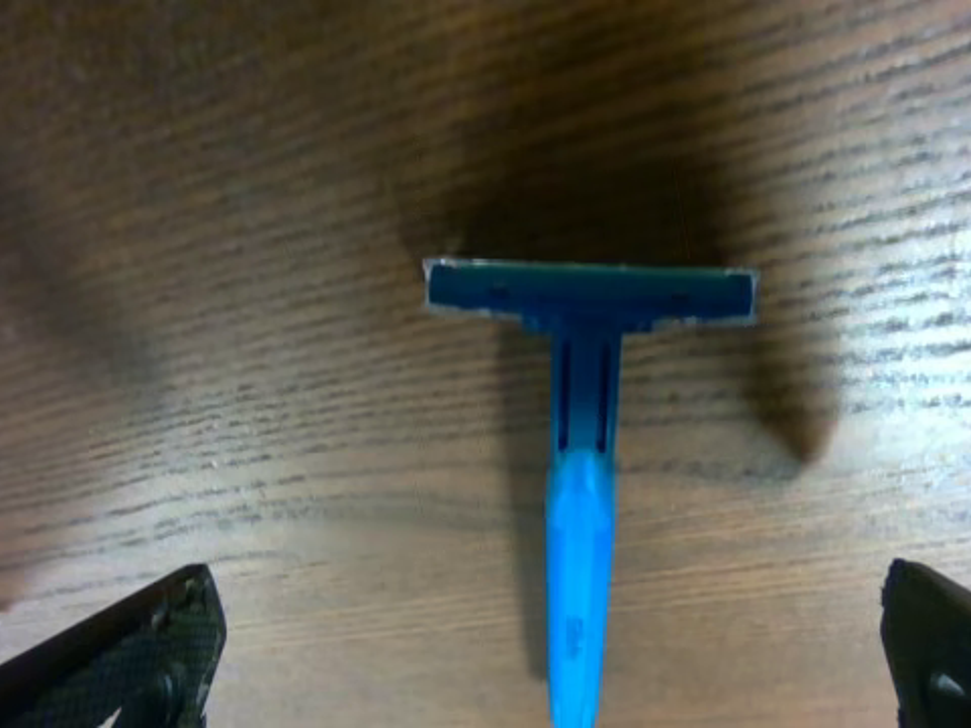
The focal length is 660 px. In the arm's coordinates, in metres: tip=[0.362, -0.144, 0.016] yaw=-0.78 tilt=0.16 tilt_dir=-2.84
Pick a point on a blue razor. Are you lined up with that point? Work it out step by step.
Blue razor: pixel (585, 304)
Where the gripper would land: (539, 556)
Error right in the image ≈ 0.006 m
Error up in the image ≈ 0.042 m
Image right, in the arm's axes = (cos(yaw), sin(yaw)) = (cos(-0.78), sin(-0.78)) = (0.711, -0.703)
Image up, in the arm's axes = (-sin(yaw), cos(yaw)) = (0.703, 0.711)
Move = error right × image right + error up × image up = 0.006 × (0.711, -0.703) + 0.042 × (0.703, 0.711) = (0.034, 0.026) m
Goal = tip + move = (0.362, -0.144) + (0.034, 0.026) = (0.396, -0.118) m
Distance to move = √(0.034² + 0.026²) = 0.043 m
Lined up (within 0.02 m)? 0.043 ≥ 0.02, so no
